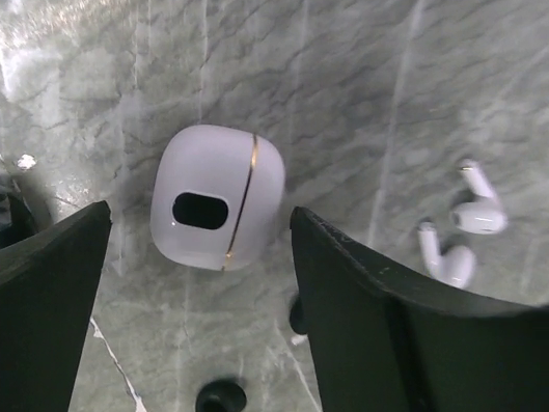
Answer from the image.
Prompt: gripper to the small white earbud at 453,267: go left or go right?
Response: Right

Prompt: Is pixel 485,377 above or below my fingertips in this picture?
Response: Below

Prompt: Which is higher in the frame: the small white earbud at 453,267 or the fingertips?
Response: The fingertips

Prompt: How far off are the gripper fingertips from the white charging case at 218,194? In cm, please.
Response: About 1.6 cm

